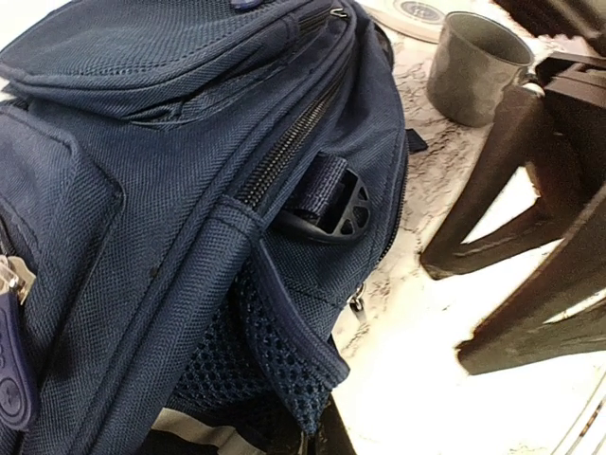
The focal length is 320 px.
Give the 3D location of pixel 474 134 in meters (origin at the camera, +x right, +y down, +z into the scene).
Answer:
(0.163, -0.098, 0.275)

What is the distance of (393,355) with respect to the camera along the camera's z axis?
0.190 metres

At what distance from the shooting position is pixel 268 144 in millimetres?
95

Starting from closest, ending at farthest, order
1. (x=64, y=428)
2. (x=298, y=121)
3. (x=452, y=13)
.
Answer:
(x=64, y=428), (x=298, y=121), (x=452, y=13)

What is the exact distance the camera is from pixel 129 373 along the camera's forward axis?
6.6 cm

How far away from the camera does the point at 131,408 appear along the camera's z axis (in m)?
0.063

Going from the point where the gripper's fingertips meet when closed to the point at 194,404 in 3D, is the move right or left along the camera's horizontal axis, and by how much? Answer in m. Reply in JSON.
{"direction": "left", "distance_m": 0.036}

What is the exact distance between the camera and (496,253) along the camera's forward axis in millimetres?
114

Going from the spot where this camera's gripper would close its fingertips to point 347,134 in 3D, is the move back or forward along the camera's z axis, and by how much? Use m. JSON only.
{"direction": "forward", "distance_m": 0.034}

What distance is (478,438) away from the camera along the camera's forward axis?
16.3cm

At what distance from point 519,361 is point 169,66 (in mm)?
139

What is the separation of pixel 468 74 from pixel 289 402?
0.903 feet

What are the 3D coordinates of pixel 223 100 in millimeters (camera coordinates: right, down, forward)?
(-28, -45, 98)

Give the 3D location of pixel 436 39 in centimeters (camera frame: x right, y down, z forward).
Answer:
(16.5, -25.1, 34.0)

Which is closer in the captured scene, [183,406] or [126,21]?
[183,406]

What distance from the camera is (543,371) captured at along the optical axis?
18.0 centimetres

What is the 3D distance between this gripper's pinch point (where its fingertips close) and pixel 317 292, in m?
0.035

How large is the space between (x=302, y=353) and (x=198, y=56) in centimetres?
9.4

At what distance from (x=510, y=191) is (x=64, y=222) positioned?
12.07 inches

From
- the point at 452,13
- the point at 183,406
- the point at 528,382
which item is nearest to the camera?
the point at 183,406

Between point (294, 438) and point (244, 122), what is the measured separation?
0.089 metres

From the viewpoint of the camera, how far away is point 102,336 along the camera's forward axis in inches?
2.60

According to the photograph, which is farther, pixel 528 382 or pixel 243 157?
pixel 528 382

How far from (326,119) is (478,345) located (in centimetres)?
9.3

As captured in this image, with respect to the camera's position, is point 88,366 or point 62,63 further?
point 62,63

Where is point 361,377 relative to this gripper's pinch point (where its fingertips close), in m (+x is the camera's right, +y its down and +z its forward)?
(0.032, 0.036, 0.091)

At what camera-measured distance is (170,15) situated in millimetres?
102
